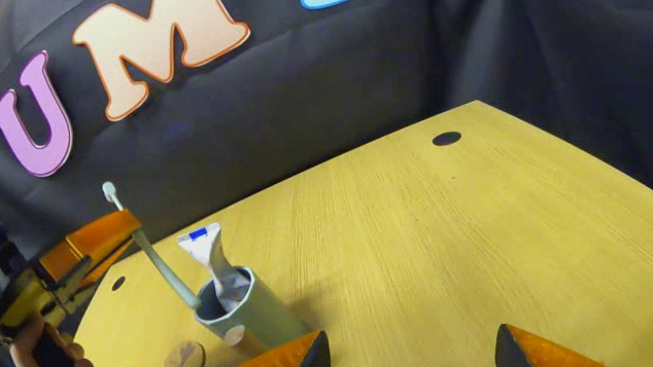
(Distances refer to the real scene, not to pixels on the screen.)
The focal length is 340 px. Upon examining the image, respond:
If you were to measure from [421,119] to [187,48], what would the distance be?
0.577m

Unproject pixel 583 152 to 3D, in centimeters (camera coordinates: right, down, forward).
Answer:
(36.7, -5.8, 37.5)

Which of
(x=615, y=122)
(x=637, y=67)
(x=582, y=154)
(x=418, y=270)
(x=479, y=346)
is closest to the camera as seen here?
(x=479, y=346)

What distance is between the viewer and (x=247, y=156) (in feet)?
2.437

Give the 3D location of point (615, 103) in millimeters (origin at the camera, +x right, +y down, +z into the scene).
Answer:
(695, -250, 569)

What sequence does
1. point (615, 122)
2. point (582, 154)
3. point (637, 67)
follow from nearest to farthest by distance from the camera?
1. point (582, 154)
2. point (637, 67)
3. point (615, 122)

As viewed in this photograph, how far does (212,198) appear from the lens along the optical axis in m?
0.777

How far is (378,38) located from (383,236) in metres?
0.503

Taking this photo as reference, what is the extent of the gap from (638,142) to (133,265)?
133.1 cm

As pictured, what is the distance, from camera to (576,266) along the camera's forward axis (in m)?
0.234

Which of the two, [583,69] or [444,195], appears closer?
[444,195]

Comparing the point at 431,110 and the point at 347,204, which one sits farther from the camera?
the point at 431,110

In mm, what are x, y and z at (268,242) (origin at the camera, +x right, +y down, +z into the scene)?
(-96, 104, 520)

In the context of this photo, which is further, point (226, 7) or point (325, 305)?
point (226, 7)

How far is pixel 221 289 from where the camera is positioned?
0.305 metres

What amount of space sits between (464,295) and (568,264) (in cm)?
10.8

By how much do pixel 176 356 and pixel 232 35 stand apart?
661 millimetres

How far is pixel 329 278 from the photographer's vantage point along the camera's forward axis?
380 millimetres

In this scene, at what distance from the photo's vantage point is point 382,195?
49.7 centimetres

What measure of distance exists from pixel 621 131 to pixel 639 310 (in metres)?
0.721

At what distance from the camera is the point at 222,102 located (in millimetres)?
684

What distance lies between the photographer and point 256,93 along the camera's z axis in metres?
0.683

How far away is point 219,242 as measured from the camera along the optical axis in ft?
1.061
